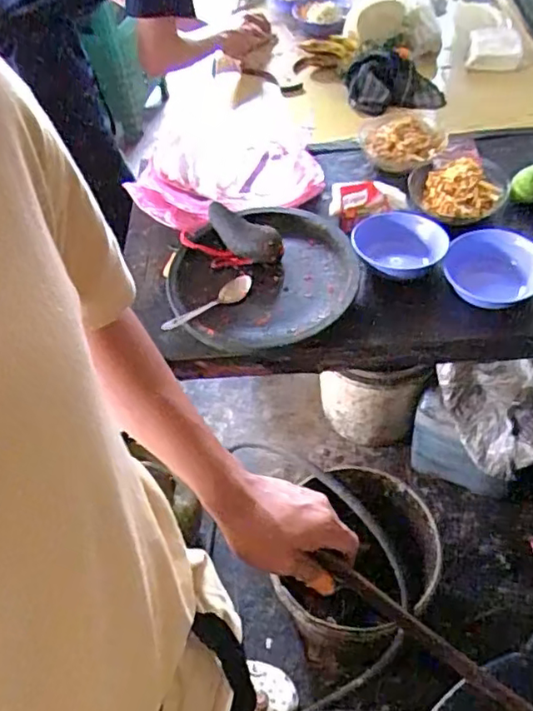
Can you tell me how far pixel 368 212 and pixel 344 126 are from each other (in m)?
0.470

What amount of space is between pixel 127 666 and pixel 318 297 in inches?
27.04

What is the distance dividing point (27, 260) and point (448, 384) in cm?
115.6

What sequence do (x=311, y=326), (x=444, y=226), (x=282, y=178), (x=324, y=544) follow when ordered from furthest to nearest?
(x=282, y=178)
(x=444, y=226)
(x=311, y=326)
(x=324, y=544)

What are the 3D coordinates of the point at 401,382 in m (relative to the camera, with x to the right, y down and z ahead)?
(0.304, 0.061, 1.366)

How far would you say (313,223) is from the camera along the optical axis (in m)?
1.028

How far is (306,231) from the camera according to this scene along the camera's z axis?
1.024 metres

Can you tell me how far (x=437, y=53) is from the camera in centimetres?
151.7

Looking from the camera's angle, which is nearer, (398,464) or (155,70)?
(155,70)

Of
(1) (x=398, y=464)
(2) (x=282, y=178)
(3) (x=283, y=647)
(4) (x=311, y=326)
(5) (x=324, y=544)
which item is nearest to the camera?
(5) (x=324, y=544)

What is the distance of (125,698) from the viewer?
32.0cm

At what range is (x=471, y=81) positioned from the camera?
1434 mm

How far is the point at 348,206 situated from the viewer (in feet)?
3.450

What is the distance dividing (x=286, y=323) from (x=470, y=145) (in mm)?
583

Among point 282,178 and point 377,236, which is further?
point 282,178

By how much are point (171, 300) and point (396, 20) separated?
919 mm

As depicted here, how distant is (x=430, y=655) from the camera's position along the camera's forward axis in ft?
3.432

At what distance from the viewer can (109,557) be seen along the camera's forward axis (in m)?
0.270

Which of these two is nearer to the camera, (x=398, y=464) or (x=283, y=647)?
(x=283, y=647)

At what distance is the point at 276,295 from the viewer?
37.35 inches

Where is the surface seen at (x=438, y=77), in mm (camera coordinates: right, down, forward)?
(421, -679, 1481)

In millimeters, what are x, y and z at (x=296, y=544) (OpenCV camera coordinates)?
(25, 158, 510)

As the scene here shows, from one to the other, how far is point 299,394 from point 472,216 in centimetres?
85.5
